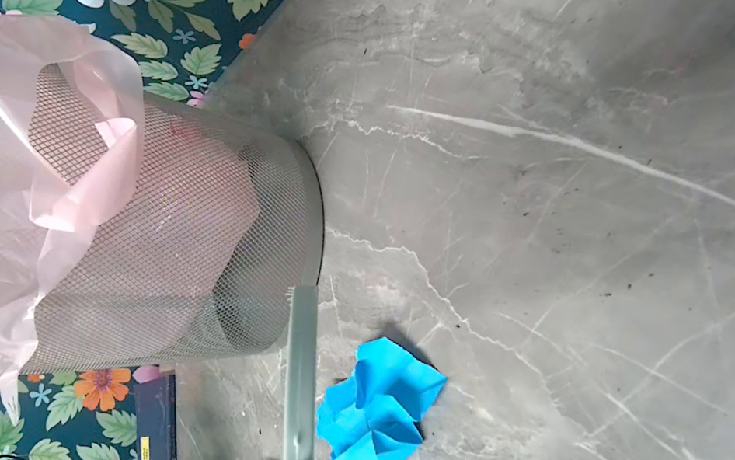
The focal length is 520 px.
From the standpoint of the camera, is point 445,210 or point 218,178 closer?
point 445,210

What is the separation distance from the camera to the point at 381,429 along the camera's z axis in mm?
367

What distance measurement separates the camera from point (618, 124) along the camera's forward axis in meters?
0.280

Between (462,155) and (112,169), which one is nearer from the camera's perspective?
(112,169)

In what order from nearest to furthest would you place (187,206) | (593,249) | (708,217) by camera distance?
(708,217), (593,249), (187,206)

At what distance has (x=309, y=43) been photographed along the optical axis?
20.25 inches

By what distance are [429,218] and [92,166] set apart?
0.223m

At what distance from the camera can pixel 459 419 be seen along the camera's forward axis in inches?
13.04

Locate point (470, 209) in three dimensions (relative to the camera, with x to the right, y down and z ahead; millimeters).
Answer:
(61, -11, 343)

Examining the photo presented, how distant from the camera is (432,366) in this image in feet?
1.156

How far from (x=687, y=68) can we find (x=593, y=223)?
0.074 meters

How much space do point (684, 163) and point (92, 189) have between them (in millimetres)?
302

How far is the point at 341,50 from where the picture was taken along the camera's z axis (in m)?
0.471

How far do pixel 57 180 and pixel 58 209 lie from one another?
0.017 meters

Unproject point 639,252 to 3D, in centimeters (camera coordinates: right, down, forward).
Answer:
(12.2, 1.1, 26.6)

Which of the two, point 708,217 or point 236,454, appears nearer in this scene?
point 708,217

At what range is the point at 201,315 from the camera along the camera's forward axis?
1.378ft

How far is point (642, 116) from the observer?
0.272 m

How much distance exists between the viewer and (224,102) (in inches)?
26.32

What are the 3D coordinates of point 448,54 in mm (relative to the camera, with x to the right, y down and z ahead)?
(51, -110, 372)

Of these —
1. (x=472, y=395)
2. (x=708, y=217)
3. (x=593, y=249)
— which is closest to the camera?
(x=708, y=217)

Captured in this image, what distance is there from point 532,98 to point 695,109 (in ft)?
0.269

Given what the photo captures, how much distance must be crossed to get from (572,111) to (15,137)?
0.313 meters
